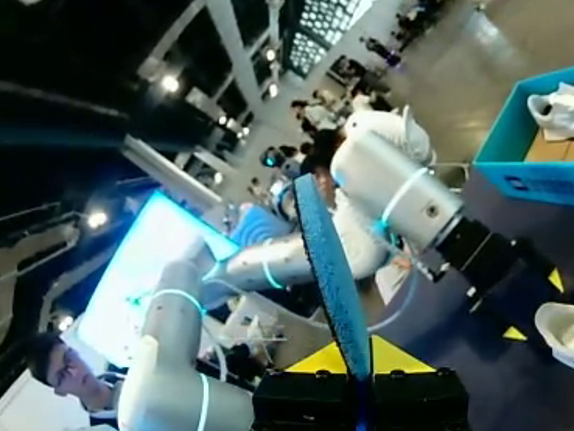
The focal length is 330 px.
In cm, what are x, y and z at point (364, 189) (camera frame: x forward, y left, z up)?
(43.1, -10.4, 3.6)

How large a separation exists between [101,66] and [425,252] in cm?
586.5

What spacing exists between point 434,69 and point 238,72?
4571mm

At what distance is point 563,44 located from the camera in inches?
70.77

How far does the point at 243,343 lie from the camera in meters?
4.059

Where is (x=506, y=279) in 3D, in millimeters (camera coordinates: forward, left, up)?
(355, -284, -86)

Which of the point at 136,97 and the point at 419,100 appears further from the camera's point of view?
the point at 136,97

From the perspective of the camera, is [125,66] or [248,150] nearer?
[125,66]

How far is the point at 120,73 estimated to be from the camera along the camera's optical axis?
5.015 metres

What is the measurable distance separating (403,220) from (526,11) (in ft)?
14.775

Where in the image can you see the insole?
(333, 287)

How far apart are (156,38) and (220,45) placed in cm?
187.2

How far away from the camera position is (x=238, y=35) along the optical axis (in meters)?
6.765

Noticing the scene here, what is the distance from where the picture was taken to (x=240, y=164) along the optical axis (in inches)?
292.39

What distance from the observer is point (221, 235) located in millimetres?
1943

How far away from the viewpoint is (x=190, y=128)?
7.398 metres

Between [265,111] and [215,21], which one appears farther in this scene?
[265,111]

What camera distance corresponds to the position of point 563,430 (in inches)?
10.62
